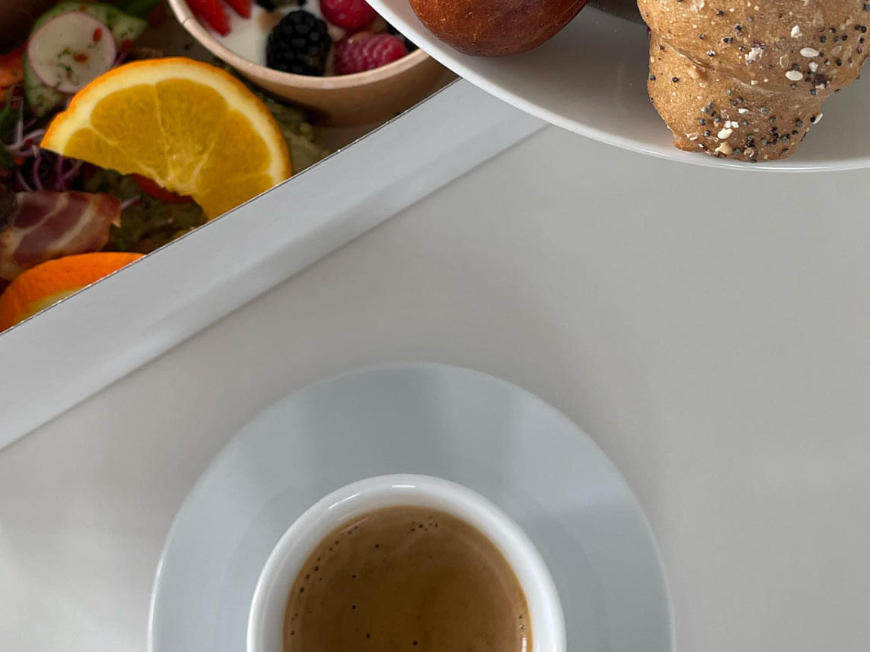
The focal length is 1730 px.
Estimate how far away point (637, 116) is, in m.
0.304
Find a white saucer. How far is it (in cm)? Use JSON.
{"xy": [571, 552], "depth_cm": 37.9}
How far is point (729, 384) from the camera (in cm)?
40.8
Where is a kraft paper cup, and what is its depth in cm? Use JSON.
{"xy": [290, 88], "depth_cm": 40.0}
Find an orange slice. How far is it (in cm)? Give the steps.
Pixel: (177, 131)
Endpoints: (66, 107), (288, 155)
Size in the image = √((288 - 66)² + (155 - 107)²) = 227 px
Actual size ≈ 5.2 cm
Distance from the camera = focal length · actual size / size in the image = 1730 · 5.2 / 227 = 39.6 cm
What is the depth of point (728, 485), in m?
0.401
